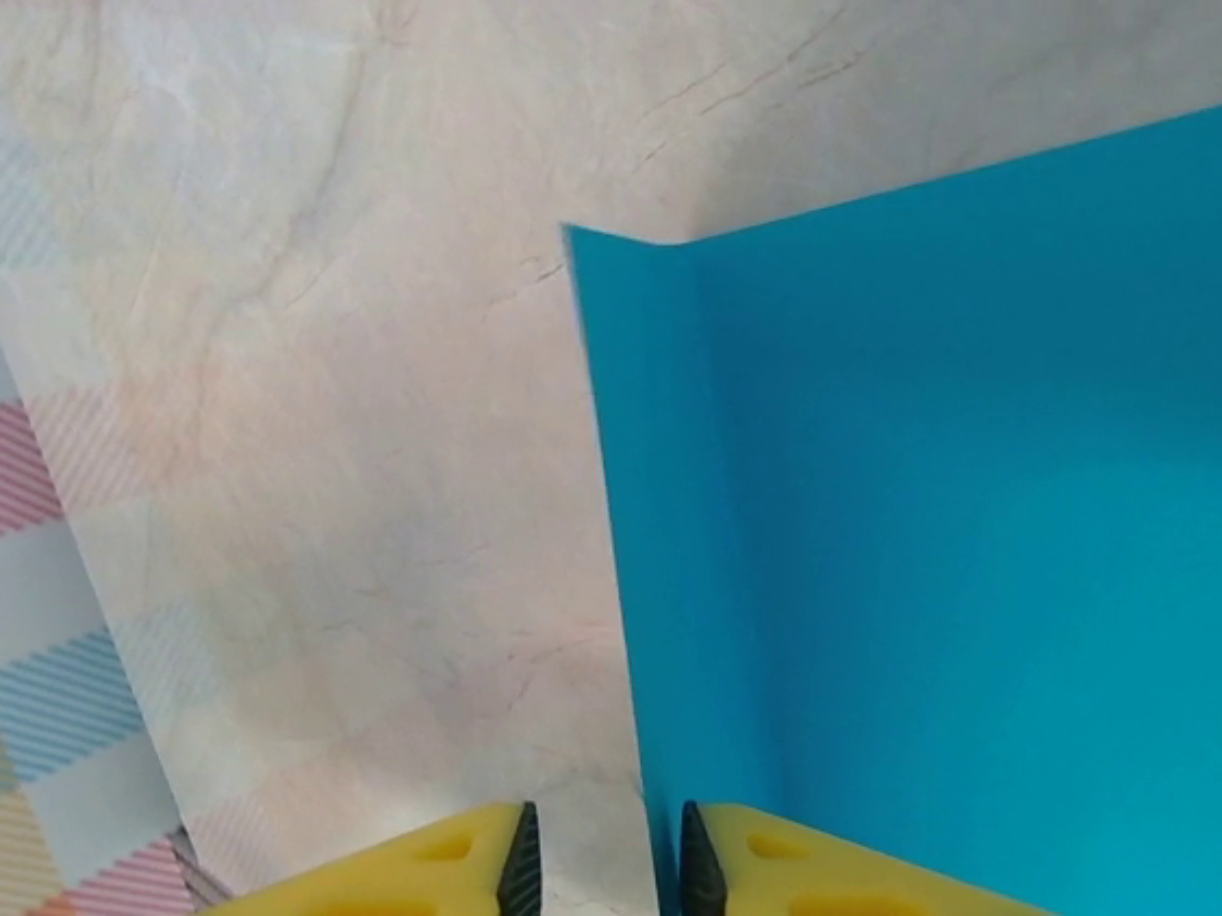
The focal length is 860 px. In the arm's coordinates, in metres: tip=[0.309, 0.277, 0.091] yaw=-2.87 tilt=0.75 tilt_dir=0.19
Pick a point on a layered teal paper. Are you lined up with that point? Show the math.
Layered teal paper: pixel (949, 443)
Going straight down, the gripper lands at: (916, 598)
Gap right in the image ≈ 0.001 m
Gap up in the image ≈ 0.028 m
Image right, in the arm's axes = (cos(yaw), sin(yaw)) = (cos(-2.87), sin(-2.87)) = (-0.963, -0.268)
Image up, in the arm's axes = (-sin(yaw), cos(yaw)) = (0.268, -0.963)
Move = gap right × image right + gap up × image up = 0.001 × (-0.963, -0.268) + 0.028 × (0.268, -0.963) = (0.007, -0.027) m
New position = tip + move = (0.309, 0.277) + (0.007, -0.027) = (0.316, 0.250) m
Length of the move = √(0.007² + (-0.027)²) = 0.028 m
Lined up (within 0.02 m)? 0.028 ≥ 0.02, so no
